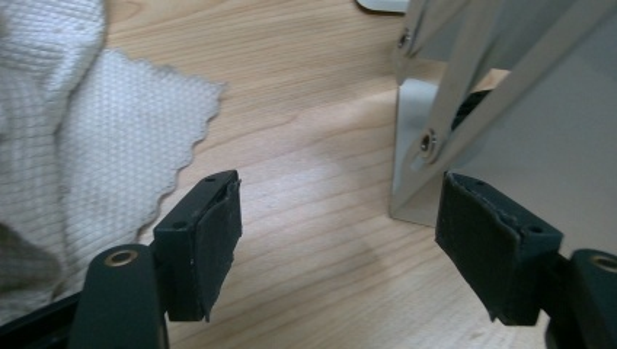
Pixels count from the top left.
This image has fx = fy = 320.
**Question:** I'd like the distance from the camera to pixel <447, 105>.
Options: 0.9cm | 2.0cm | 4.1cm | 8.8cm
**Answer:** 8.8cm

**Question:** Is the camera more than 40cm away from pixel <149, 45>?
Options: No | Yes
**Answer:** No

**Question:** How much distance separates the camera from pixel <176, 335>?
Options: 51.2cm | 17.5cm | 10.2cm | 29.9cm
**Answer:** 10.2cm

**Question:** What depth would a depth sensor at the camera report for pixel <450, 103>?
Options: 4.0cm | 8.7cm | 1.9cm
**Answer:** 8.7cm

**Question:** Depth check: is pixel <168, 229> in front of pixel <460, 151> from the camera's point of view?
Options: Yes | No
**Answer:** Yes

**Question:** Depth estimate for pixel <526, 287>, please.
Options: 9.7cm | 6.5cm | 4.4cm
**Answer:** 6.5cm

